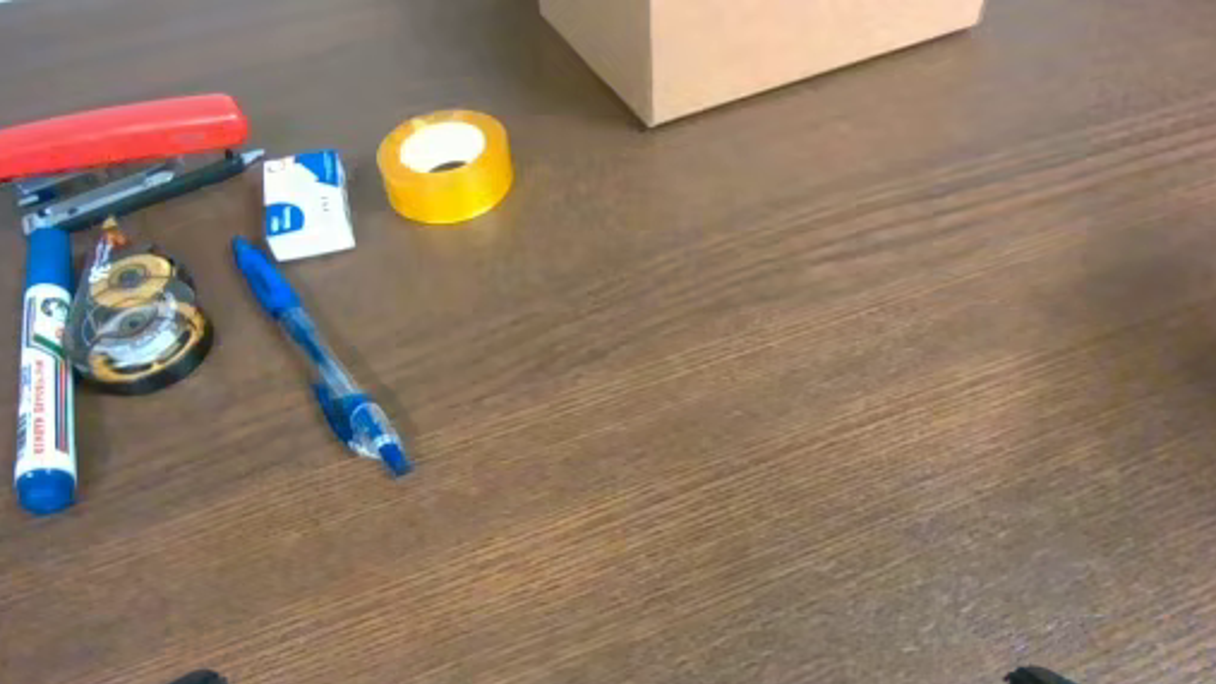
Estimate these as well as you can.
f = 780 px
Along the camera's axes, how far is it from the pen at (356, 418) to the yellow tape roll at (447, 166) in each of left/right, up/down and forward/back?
right by 0.6 in, up by 4.1 in, forward by 2.6 in
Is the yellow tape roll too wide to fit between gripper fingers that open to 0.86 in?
yes
